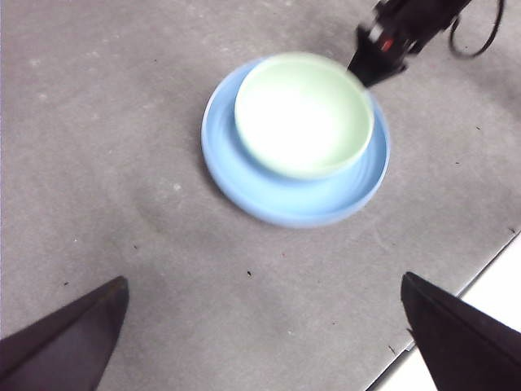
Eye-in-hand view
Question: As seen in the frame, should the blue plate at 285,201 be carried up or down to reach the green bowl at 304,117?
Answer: Up.

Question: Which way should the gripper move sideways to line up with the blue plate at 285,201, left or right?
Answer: Right.

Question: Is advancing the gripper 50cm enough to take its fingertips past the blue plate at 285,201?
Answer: Yes.

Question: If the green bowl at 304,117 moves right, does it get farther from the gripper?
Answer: Yes.

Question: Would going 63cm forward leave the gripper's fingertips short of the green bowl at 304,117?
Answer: No.

